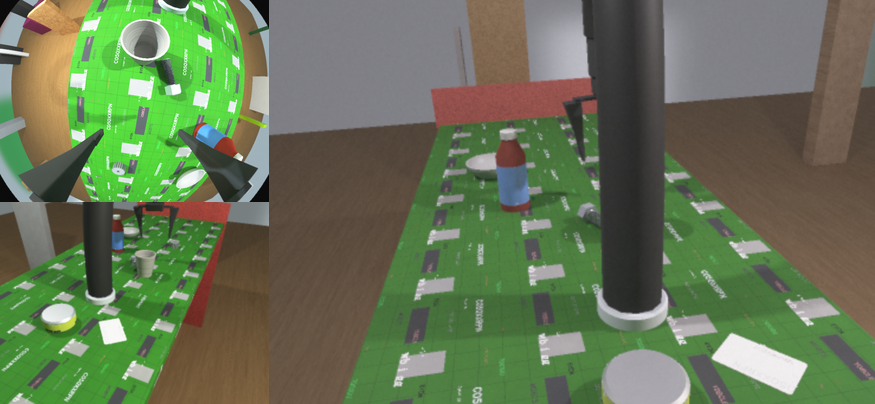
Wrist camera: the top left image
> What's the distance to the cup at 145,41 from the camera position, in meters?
Approximately 0.170 m
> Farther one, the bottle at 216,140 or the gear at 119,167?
The gear
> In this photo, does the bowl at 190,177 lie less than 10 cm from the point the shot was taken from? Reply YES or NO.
NO
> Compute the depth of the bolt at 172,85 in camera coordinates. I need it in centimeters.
Approximately 17.2 cm
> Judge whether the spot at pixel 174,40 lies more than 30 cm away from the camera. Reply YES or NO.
NO
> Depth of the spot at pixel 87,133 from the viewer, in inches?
Approximately 9.1 in
